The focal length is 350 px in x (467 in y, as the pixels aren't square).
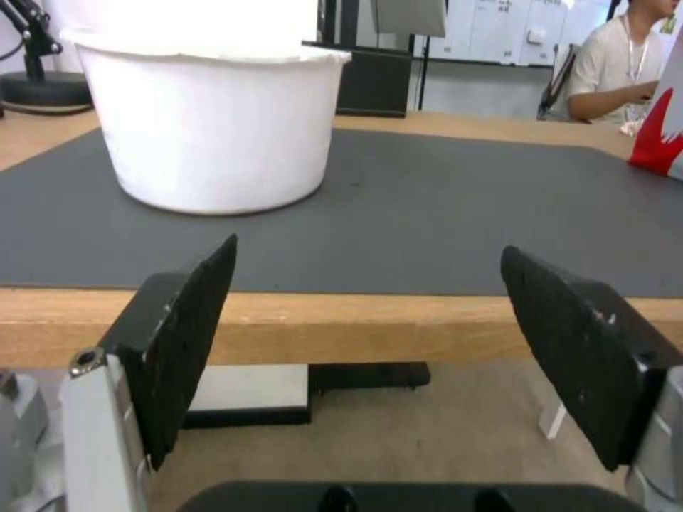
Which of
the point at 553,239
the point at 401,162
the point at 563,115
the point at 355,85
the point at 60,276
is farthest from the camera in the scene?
the point at 563,115

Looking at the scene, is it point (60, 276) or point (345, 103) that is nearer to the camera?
point (60, 276)

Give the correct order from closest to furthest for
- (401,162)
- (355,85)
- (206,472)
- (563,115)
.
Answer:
1. (401,162)
2. (355,85)
3. (206,472)
4. (563,115)

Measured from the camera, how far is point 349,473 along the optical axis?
38.99 inches

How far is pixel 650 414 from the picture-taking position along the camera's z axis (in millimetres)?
76

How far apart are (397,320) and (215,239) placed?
14.1 centimetres

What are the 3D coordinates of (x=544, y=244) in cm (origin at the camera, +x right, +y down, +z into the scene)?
(17.5, -0.7, 29.4)

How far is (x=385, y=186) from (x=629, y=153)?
54.9cm

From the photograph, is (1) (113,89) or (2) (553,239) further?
(2) (553,239)

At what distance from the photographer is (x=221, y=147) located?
9.90 inches

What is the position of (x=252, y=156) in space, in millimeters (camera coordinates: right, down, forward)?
(-66, -57, 264)

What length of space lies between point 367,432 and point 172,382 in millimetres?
1087

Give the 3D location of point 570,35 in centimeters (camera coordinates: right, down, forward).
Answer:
(190.0, -136.4, 282.2)

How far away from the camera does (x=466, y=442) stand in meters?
1.093

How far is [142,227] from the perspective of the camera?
261 mm

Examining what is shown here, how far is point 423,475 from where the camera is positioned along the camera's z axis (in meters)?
1.004

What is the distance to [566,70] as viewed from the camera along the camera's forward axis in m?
2.061

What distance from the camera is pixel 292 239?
10.53 inches

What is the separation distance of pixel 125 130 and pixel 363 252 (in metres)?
0.187

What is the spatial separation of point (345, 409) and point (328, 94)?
0.985 metres

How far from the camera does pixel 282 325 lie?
0.204 m

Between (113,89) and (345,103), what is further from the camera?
(345,103)

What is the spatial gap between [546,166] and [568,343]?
1.542 ft
